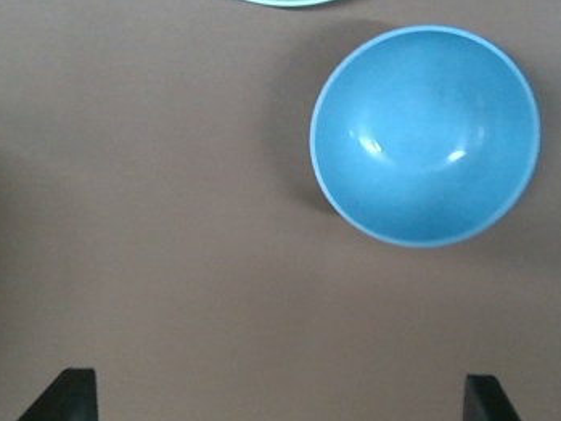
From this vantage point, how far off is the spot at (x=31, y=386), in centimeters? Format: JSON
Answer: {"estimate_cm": 50.8}
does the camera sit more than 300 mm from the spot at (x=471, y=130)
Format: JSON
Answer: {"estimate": true}
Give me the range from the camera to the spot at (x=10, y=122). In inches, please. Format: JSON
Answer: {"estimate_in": 17.2}
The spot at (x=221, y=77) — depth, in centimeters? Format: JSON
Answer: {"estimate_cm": 41.6}
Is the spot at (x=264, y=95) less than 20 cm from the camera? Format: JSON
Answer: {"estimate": false}
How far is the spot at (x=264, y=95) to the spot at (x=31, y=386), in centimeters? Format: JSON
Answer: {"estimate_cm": 29.7}
